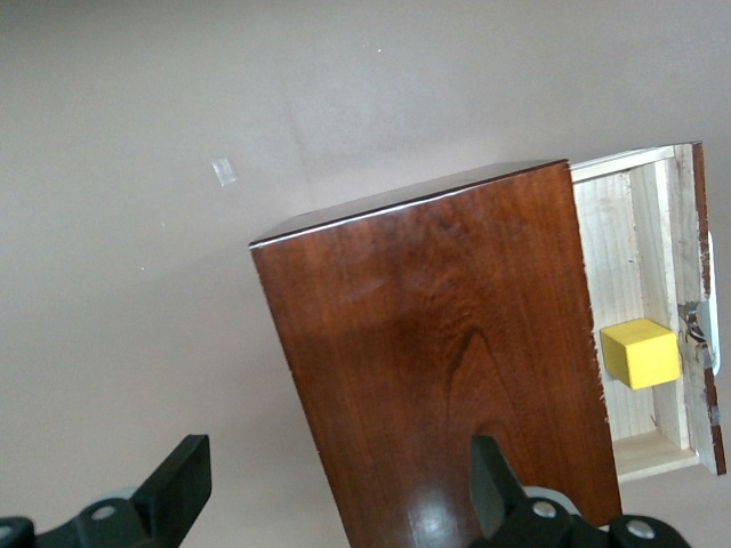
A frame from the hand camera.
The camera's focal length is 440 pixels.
<question>Lateral offset, tool tip to the yellow block? Tell me briefly.</question>
<answer>Probably 0.267 m right.</answer>
<question>Compute the depth of the yellow block in camera coordinates. Tell me briefly.</question>
<answer>Roughly 0.421 m.</answer>
